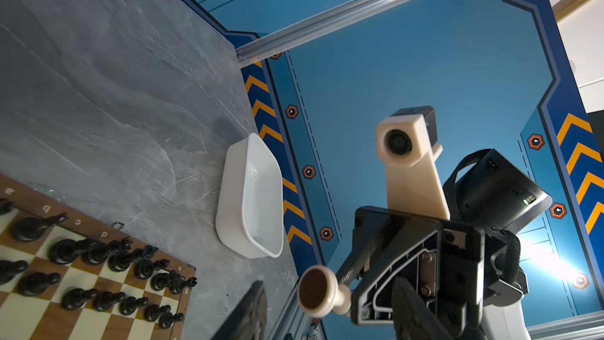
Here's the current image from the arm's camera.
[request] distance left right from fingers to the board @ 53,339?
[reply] About 0.217 m left, I think.
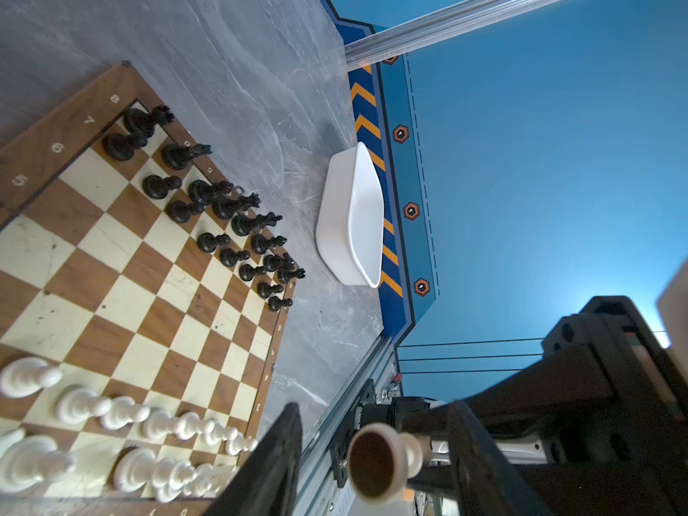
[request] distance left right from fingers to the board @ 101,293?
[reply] About 0.158 m left, I think.
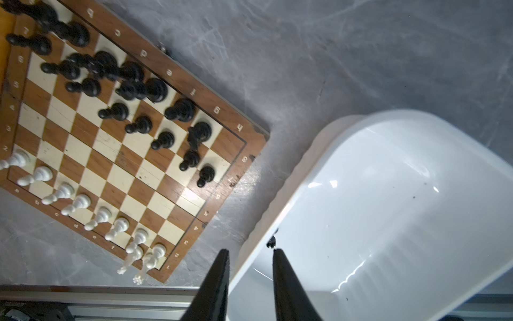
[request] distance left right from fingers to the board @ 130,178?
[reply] About 0.129 m left, I think.
